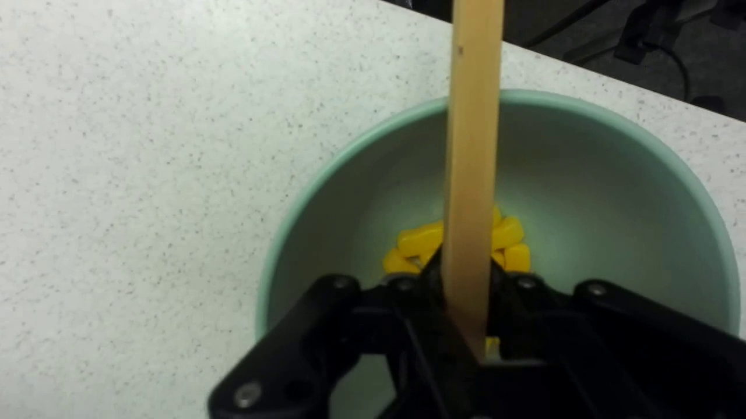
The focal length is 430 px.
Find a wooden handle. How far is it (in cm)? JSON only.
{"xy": [475, 135], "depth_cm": 12.9}
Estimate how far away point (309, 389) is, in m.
0.088
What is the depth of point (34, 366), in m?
0.245
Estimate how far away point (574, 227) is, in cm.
19.7
